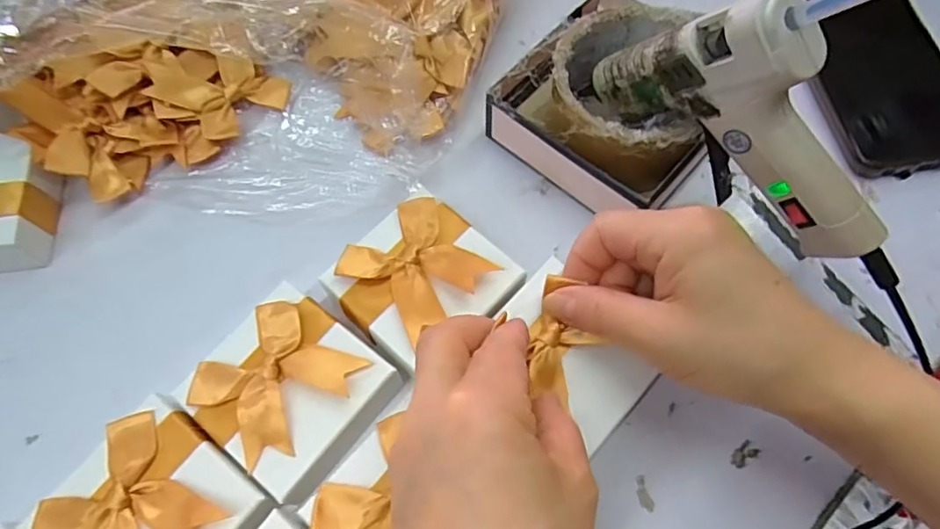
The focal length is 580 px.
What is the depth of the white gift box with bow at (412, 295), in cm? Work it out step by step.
Endpoints: (364, 333), (471, 227)
Physical size ≈ 7.1 cm
Size in the image = √((471 - 364)² + (333 - 227)²) = 151 px
Depth = focal length · physical size / size in the image = 580 · 7.1 / 151 = 27.3 cm
